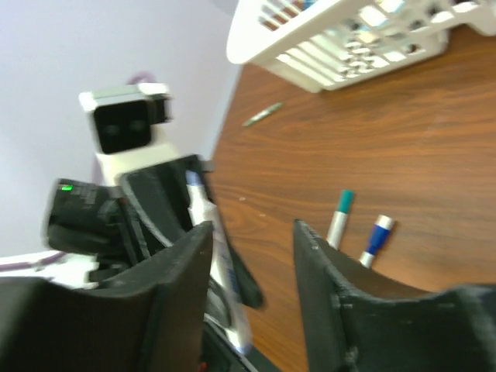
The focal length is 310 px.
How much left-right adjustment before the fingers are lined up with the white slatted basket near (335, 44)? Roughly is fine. Roughly 10 centimeters right for the white slatted basket.
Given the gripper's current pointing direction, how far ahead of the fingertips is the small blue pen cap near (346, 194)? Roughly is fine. Around 17 centimeters forward.
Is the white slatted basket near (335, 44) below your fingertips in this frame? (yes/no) No.
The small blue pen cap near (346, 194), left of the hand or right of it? That's right.
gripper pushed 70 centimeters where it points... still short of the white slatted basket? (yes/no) No
